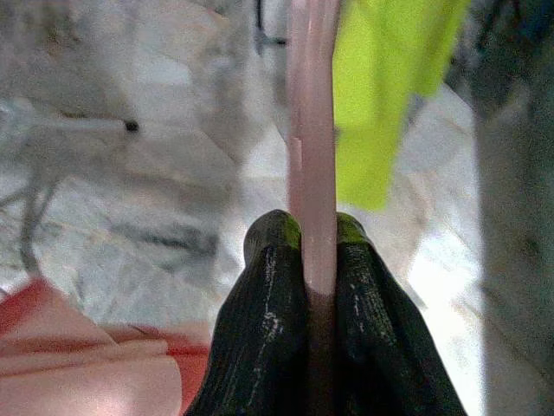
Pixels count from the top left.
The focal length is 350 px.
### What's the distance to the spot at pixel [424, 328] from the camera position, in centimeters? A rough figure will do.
Roughly 6 centimeters from the viewpoint.

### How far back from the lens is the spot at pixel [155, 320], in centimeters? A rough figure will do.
It's 71 centimeters away.

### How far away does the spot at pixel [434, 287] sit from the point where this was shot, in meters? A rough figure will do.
Around 0.72 meters.

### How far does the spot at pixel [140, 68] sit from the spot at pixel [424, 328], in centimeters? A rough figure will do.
Approximately 104 centimeters.

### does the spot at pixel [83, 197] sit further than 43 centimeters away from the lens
Yes.

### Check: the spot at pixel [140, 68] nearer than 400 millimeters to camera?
No.

